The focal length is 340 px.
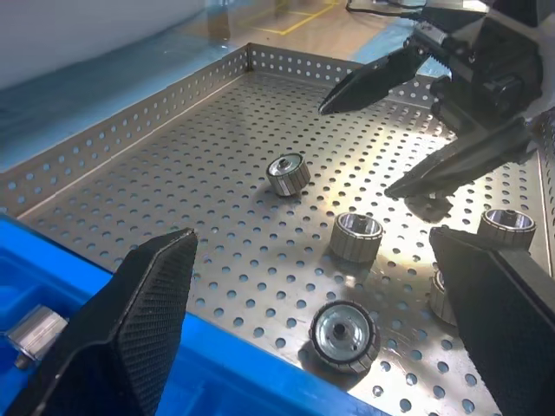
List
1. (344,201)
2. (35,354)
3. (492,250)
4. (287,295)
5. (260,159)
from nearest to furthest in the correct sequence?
1. (492,250)
2. (35,354)
3. (287,295)
4. (344,201)
5. (260,159)

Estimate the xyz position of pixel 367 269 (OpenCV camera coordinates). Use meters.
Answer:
(0.064, 0.043, 0.244)

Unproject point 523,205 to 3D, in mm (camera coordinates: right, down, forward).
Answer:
(212, -4, 292)

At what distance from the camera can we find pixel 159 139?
1.261 feet

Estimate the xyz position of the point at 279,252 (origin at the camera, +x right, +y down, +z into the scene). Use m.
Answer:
(0.001, 0.032, 0.256)

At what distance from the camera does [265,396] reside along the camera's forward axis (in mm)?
137

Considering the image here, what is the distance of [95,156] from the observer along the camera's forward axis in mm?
341

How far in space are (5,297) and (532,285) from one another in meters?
0.253

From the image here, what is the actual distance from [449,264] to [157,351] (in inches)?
3.04

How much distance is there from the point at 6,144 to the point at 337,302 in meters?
0.401

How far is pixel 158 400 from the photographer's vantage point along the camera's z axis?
74 millimetres

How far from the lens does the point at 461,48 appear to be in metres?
0.178

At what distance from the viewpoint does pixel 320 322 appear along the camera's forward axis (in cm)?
19.0

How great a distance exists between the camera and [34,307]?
0.186m

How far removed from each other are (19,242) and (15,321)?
4.3 cm

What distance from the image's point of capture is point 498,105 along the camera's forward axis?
182mm

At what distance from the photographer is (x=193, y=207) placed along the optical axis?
0.298m

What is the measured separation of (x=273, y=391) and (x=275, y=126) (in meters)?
0.318

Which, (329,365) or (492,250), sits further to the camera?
(329,365)

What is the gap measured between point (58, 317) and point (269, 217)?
16.0 cm

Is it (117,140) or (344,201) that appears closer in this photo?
(344,201)

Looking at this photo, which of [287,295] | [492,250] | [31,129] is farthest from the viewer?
[31,129]

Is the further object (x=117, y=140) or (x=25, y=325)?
(x=117, y=140)
